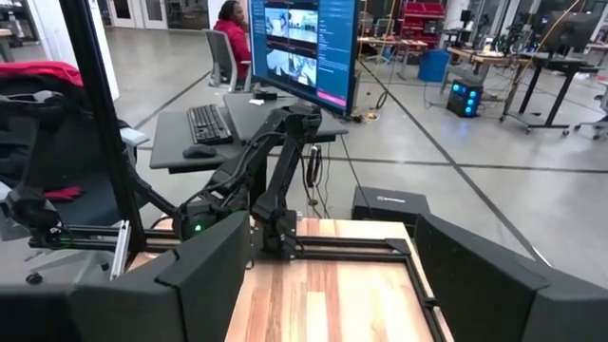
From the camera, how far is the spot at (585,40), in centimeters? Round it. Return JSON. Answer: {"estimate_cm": 355}
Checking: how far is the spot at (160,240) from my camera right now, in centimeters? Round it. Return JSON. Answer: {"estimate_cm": 85}
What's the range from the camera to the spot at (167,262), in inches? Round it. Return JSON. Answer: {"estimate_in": 3}
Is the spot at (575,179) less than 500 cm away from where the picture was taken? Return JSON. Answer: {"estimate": true}
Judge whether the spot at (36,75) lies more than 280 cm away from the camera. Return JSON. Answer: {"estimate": false}
